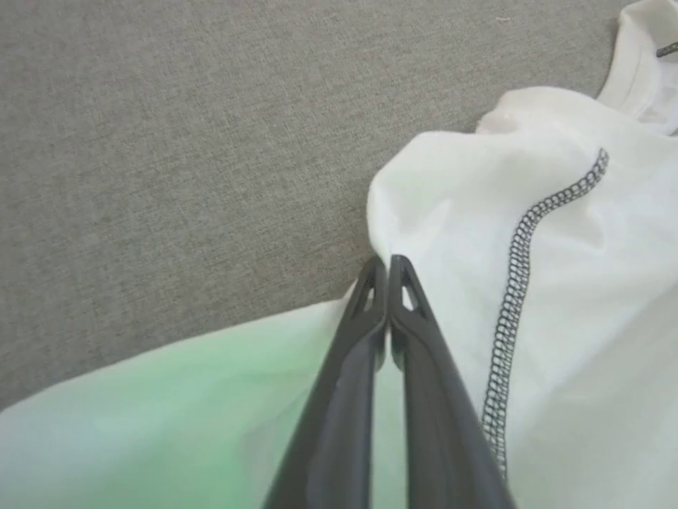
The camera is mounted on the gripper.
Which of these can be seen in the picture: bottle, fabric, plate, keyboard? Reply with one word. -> Fabric
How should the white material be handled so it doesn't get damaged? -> Hold it gently and avoid pulling hard, so it doesn't stretch or tear.
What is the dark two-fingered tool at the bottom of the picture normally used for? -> It is normally used for gripping and picking things up.
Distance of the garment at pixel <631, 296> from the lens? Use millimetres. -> 140
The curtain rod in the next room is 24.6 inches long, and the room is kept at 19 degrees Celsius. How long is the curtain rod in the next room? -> The curtain rod is 24.6 inches long.
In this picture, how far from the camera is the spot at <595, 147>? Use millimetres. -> 138
